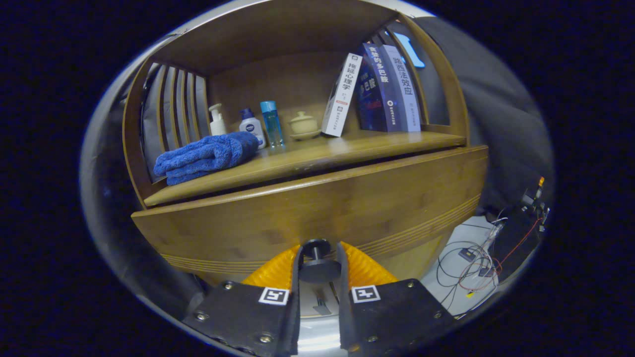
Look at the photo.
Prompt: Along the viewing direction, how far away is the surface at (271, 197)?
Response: Around 13.6 centimetres

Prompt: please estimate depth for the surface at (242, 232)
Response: Around 14.2 centimetres

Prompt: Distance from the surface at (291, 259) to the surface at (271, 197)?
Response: Around 6.3 centimetres

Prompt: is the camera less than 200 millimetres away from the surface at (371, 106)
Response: Nope

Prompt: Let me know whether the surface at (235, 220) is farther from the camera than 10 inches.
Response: Nope

